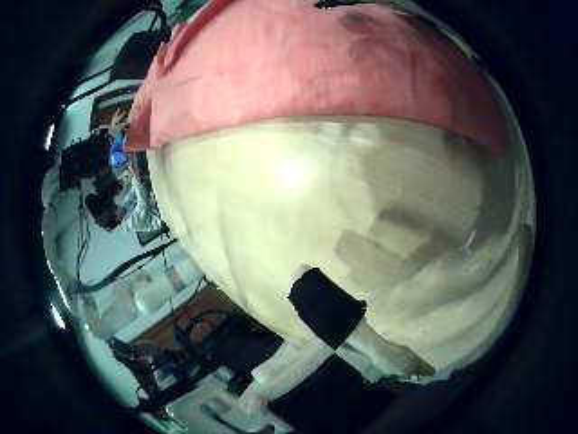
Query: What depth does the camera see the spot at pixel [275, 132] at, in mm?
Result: 87 mm
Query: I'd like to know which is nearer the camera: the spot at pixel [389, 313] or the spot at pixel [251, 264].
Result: the spot at pixel [389, 313]
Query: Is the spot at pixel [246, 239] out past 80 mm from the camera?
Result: yes
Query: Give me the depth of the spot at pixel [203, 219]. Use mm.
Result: 215 mm
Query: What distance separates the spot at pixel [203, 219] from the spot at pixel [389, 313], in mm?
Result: 283 mm
